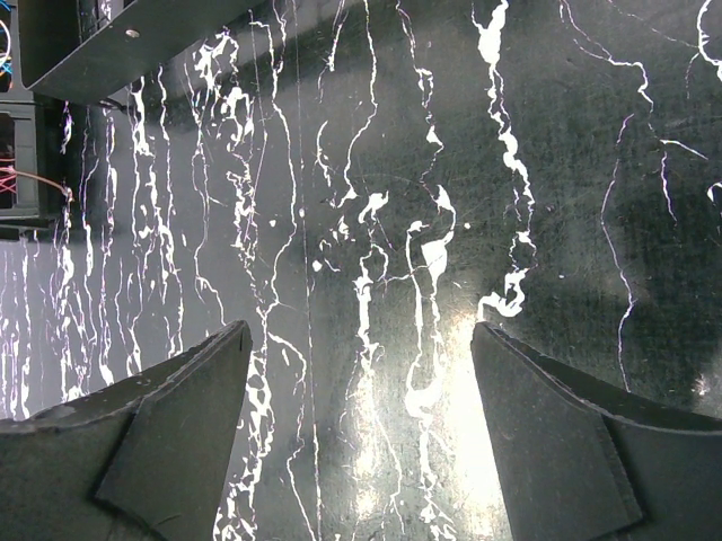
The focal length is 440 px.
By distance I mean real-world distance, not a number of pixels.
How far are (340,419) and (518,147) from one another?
0.179m

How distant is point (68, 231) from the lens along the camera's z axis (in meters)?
0.480

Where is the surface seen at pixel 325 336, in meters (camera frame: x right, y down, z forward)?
(-0.024, 0.037, 0.270)

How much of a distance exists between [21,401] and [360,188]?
1.872 ft

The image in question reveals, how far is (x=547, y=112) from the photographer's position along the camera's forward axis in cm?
19.6

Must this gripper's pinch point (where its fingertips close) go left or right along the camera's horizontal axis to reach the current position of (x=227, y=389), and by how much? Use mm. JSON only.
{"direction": "left", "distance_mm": 36}

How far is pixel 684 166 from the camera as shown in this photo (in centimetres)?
16.8

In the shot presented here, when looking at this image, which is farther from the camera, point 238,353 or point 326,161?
point 326,161

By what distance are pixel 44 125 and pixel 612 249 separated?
55.1 centimetres

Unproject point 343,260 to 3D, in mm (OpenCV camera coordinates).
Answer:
(-13, -9, 262)

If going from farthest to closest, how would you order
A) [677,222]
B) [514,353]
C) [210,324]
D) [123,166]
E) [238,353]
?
1. [123,166]
2. [210,324]
3. [677,222]
4. [238,353]
5. [514,353]

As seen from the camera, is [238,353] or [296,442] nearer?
[238,353]

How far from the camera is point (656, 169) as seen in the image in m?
0.173

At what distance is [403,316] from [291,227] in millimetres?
99

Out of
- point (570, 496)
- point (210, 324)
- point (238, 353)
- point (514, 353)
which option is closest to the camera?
point (570, 496)

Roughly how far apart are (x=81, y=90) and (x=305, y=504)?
374 mm

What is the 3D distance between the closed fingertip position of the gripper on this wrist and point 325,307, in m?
0.123

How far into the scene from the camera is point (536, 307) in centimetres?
19.9

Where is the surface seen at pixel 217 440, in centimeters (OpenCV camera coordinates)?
(-3.8, 4.3, 11.3)

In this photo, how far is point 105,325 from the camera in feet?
1.411

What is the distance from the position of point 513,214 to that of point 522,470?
0.131m

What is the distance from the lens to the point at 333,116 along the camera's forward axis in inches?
10.52

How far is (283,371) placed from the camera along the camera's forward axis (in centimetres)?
29.0

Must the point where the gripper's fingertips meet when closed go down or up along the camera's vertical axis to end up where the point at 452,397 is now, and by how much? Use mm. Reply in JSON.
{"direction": "down", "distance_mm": 42}

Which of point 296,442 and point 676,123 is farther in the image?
point 296,442

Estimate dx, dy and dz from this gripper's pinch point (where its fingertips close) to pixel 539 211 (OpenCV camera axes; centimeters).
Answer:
(8.0, -4.8, 4.9)

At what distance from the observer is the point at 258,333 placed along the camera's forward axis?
303 mm
